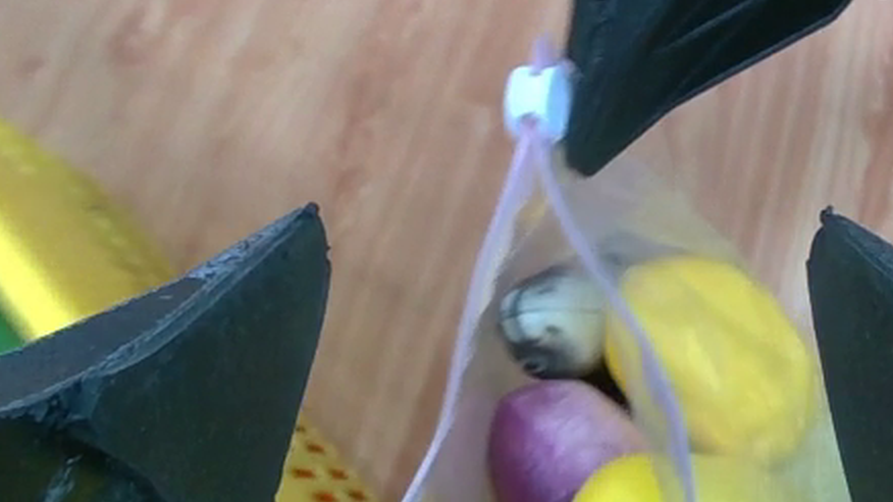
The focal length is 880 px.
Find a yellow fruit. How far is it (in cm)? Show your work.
Position in the image: (737, 364)
Opposite edges: (686, 256), (780, 458)
Size in pixels = √((780 - 686)² + (458 - 256)²) = 223 px
Real size ≈ 7.0 cm
Depth = focal length · real size / size in pixels = 880 · 7.0 / 223 = 27.6 cm
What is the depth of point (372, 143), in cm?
53.9
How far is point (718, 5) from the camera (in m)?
0.20
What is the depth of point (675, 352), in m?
0.28
